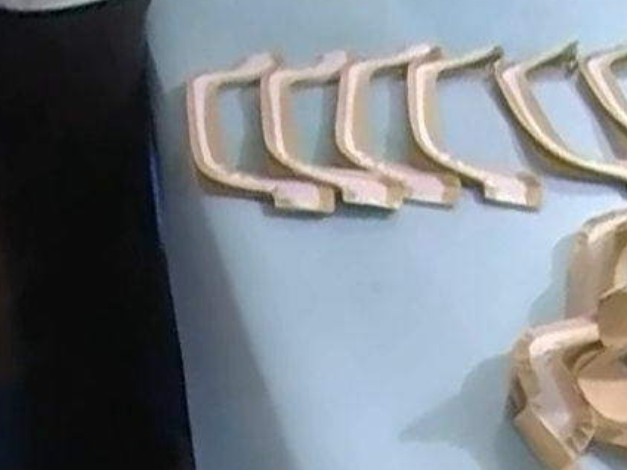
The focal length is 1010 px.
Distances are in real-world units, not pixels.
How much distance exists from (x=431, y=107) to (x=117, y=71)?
1.221 ft

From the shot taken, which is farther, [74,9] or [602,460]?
[74,9]

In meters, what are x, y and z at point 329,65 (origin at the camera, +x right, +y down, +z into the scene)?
(0.013, -0.141, 0.846)

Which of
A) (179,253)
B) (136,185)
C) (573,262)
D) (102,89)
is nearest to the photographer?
(573,262)

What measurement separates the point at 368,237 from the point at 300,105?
0.663ft

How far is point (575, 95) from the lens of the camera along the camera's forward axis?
0.80 meters

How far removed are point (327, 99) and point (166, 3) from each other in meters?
0.28

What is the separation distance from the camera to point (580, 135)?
732 millimetres

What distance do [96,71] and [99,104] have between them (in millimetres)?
91

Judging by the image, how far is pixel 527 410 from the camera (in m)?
0.45

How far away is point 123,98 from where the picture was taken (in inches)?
43.00

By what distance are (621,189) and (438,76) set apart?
0.710 ft

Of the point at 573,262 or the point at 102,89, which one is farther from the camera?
the point at 102,89

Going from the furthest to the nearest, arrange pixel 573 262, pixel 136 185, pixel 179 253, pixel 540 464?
pixel 136 185 > pixel 179 253 > pixel 573 262 > pixel 540 464

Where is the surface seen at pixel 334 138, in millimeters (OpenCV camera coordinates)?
(16, -70, 739)

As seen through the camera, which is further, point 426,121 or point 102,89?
point 102,89

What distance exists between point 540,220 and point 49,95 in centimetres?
56.6

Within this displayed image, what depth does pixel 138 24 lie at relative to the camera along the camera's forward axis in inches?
35.32

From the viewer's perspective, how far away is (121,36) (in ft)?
3.02

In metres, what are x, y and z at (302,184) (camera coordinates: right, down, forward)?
(-0.007, -0.033, 0.660)

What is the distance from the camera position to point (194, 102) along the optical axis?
79.4 cm

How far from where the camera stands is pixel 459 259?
59.5 centimetres

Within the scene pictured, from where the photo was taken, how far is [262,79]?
81.4 centimetres
